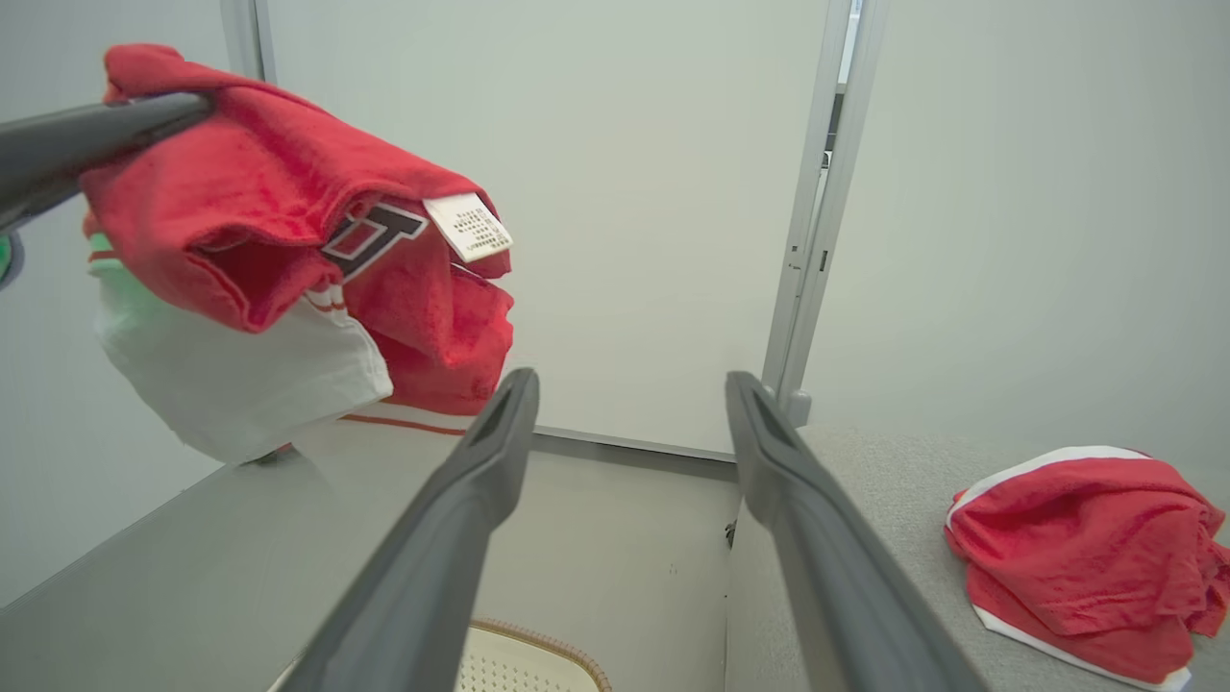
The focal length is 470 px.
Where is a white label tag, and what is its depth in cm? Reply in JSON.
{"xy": [476, 234], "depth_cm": 20.2}
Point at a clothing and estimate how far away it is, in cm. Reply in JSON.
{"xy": [1082, 530], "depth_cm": 27.1}
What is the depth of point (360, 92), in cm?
83.5
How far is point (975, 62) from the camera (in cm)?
66.0
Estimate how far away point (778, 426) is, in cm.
9.0
